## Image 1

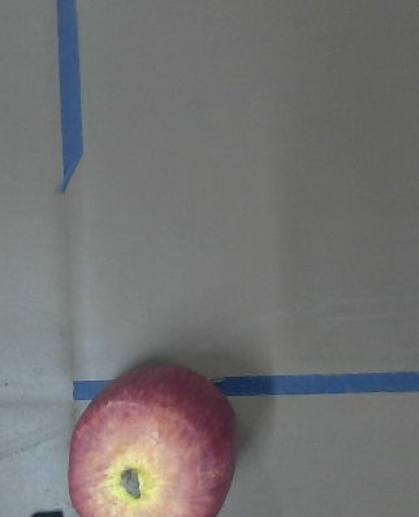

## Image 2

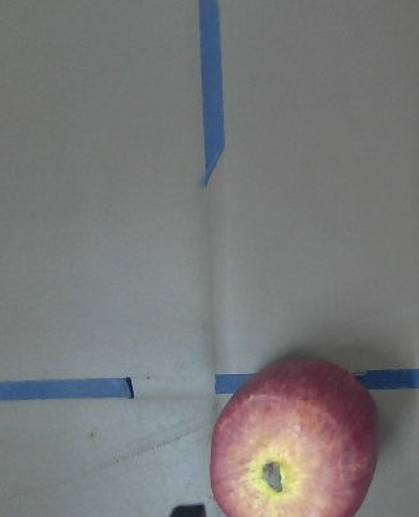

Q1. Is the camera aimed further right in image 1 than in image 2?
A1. yes

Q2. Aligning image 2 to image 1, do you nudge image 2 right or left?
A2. left

